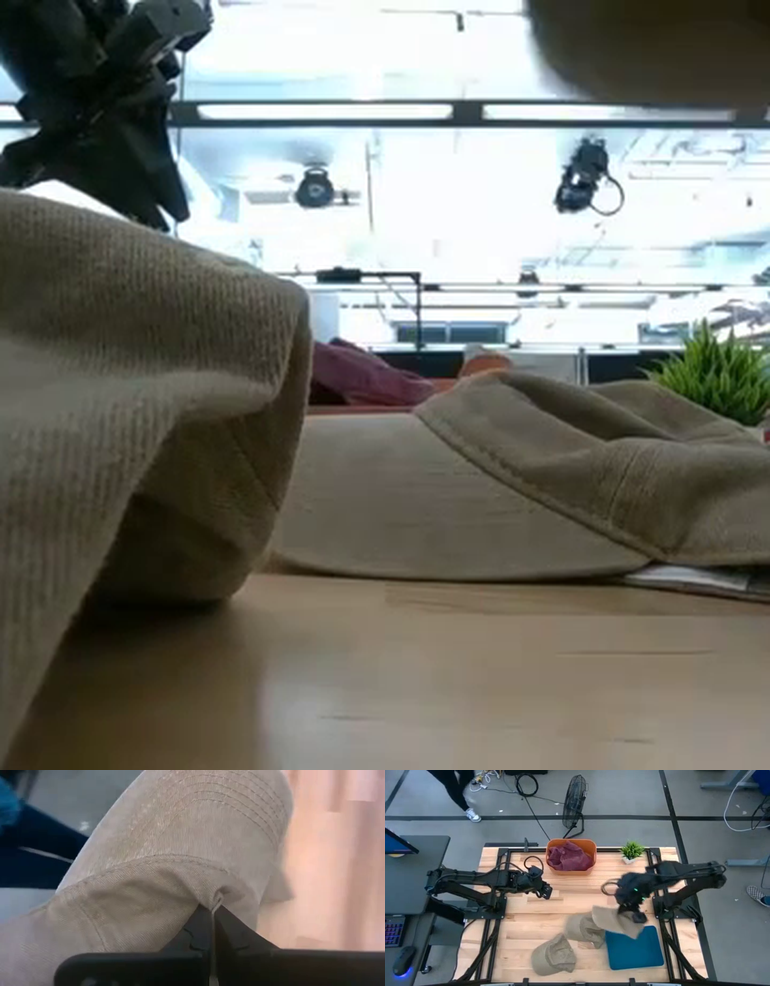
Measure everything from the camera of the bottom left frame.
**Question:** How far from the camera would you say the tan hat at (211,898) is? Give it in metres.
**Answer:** roughly 0.100 m

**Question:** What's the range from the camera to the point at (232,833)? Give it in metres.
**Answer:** roughly 0.120 m

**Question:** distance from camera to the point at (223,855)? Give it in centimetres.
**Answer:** roughly 11.2 cm

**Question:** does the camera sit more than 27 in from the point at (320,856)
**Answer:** no

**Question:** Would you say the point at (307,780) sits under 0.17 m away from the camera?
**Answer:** no

